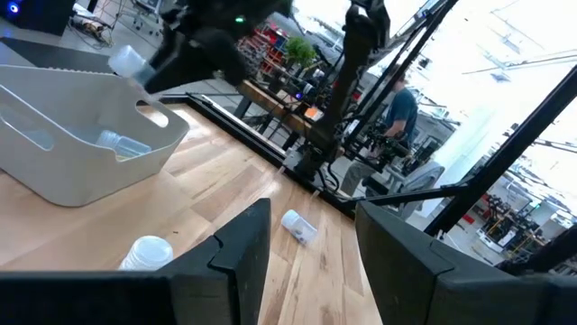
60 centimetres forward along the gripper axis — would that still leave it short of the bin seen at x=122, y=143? No
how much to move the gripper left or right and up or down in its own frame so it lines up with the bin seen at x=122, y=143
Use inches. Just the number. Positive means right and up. [-9.6, -2.0]
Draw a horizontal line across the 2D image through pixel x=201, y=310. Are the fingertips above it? Yes
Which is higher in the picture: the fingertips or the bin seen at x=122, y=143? The bin seen at x=122, y=143
